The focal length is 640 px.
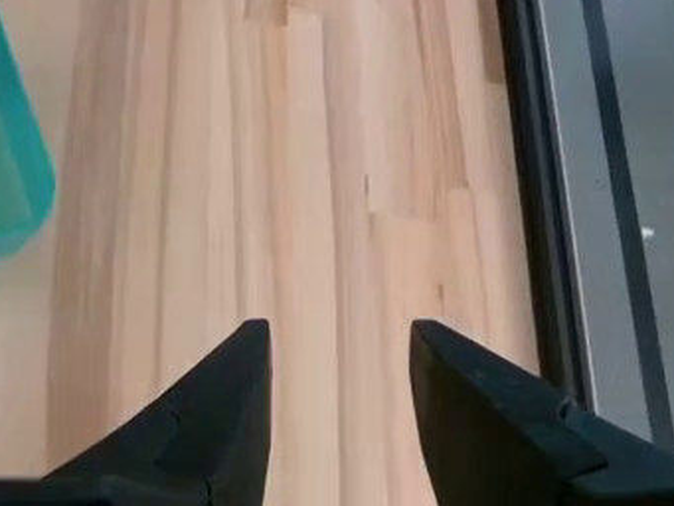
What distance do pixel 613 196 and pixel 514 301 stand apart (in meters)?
1.374

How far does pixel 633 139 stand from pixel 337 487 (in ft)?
5.364

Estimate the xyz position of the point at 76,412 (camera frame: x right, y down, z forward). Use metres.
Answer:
(-0.118, 0.072, 0.283)

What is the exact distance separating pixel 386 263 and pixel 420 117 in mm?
98

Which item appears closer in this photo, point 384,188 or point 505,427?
point 505,427

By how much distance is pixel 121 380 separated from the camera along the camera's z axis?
0.294m

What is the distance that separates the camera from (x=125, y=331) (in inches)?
11.79

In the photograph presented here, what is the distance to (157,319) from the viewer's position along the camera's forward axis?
30.7cm

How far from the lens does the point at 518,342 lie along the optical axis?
392mm

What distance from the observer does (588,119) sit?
1.660 m

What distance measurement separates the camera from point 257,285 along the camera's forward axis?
0.332 m

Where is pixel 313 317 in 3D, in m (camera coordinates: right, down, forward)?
(-0.013, 0.034, 0.341)

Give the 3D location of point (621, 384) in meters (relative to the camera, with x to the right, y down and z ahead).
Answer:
(0.646, 0.299, 1.513)

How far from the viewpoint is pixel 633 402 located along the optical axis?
151.6 cm

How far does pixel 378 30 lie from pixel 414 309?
17.5 centimetres

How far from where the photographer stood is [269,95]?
0.358 meters

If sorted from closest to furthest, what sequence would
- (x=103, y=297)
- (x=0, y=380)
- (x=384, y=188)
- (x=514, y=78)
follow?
1. (x=0, y=380)
2. (x=103, y=297)
3. (x=384, y=188)
4. (x=514, y=78)

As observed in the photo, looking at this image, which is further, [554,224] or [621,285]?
[621,285]

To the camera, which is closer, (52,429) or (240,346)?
(240,346)

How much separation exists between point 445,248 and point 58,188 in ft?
0.715

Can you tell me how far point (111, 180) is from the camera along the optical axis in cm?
31.1

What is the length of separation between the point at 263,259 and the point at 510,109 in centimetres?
20.4

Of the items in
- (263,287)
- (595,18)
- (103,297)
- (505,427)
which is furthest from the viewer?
(595,18)
